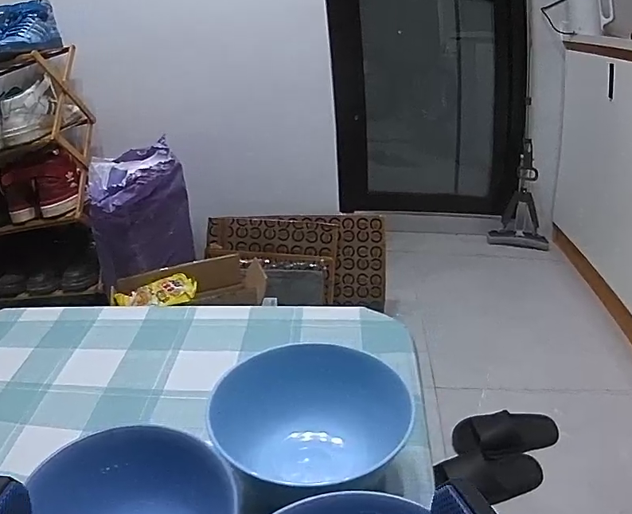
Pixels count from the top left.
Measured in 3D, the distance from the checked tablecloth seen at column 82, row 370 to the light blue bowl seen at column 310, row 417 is 30.9 cm.
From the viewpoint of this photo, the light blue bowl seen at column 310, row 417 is 44.6 cm away.
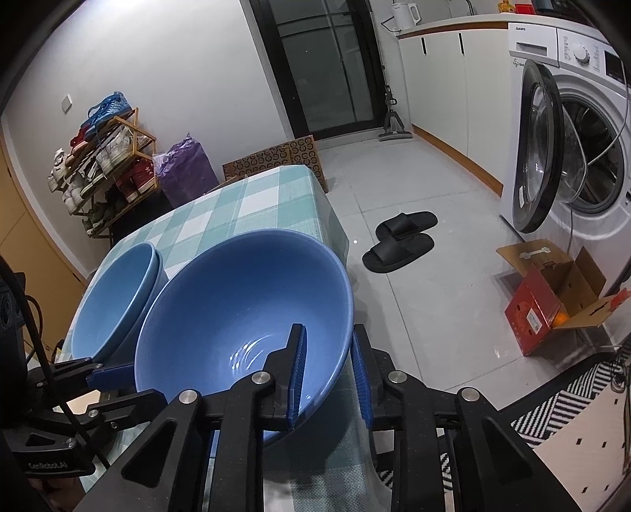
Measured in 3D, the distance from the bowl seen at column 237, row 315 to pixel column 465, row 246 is 85.8 cm.
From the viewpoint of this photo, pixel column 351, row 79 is 136.0 cm away.
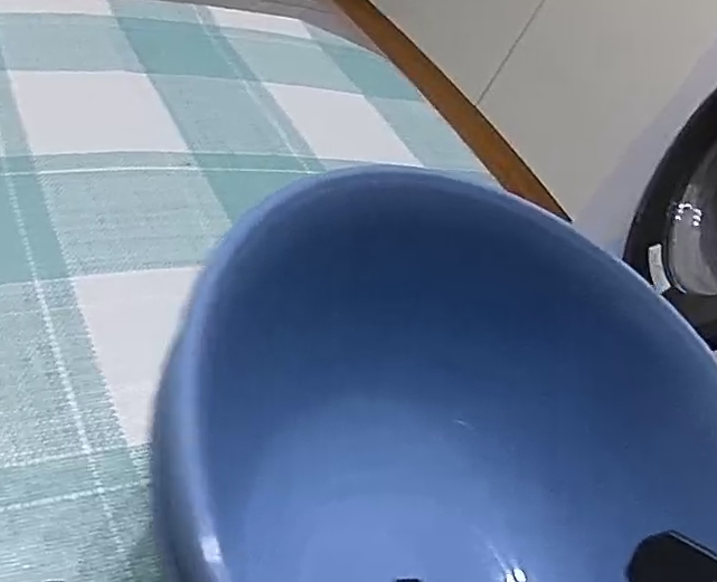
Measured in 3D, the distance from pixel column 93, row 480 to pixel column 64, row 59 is 25.2 cm.
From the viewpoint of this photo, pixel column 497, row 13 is 147.9 cm away.
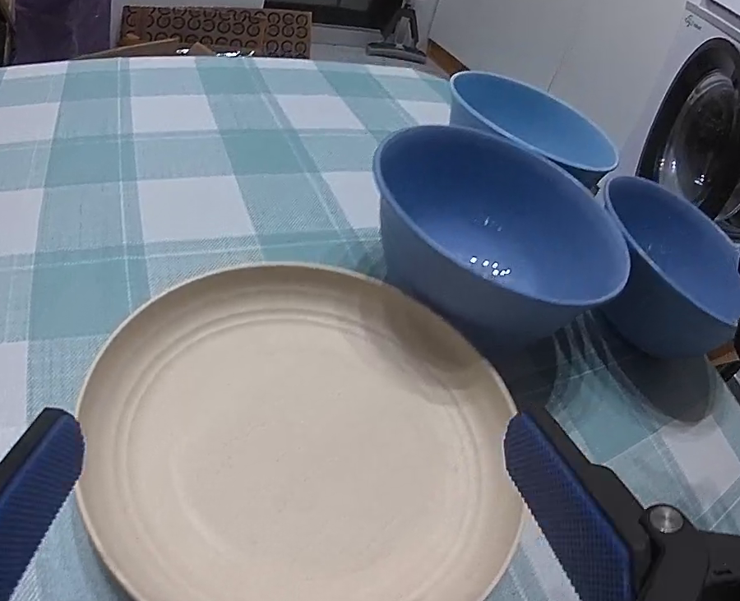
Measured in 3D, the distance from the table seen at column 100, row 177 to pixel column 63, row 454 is 30.9 cm.
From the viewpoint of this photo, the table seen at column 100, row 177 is 33.5 cm away.
